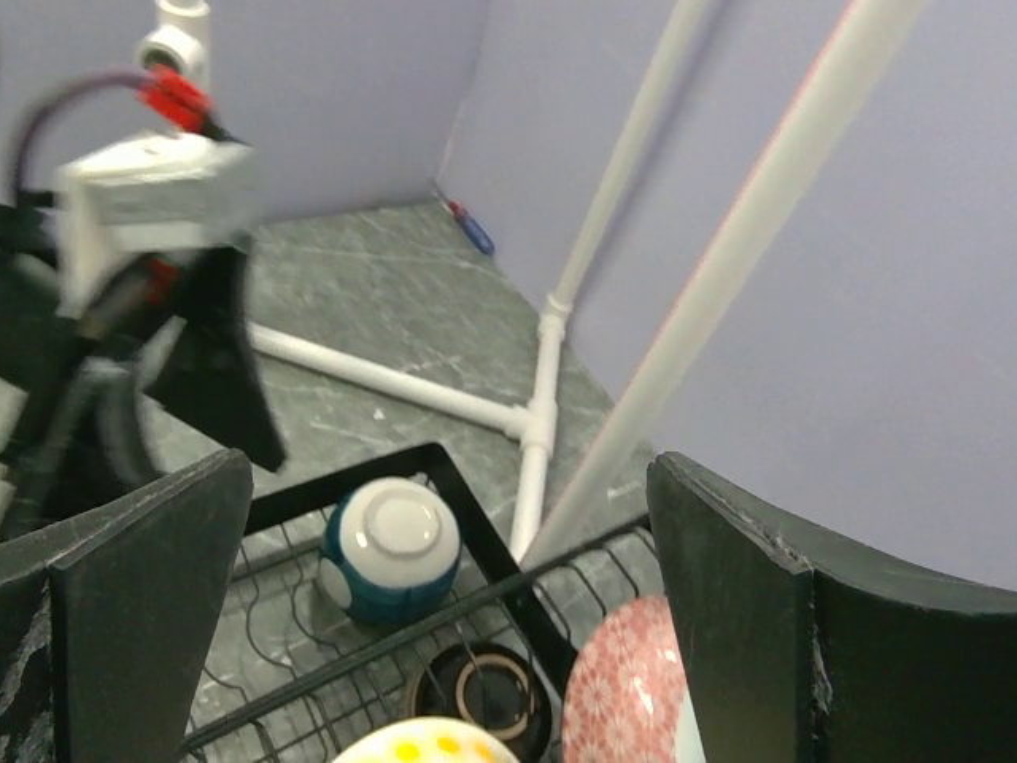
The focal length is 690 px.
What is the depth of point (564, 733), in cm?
30.1
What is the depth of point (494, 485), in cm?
68.2
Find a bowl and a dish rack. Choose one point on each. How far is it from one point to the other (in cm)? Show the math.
Bowl: pixel (390, 539), depth ≈ 51.1 cm
Dish rack: pixel (305, 679), depth ≈ 28.4 cm
Offset across the image ≈ 0.9 cm
Depth offset = 51.1 - 28.4 = 22.7 cm
Straight-line distance = √(offset across the image² + depth offset²) = √(0.9² + 22.7²) = 22.7 cm
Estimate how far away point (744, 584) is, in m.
0.096
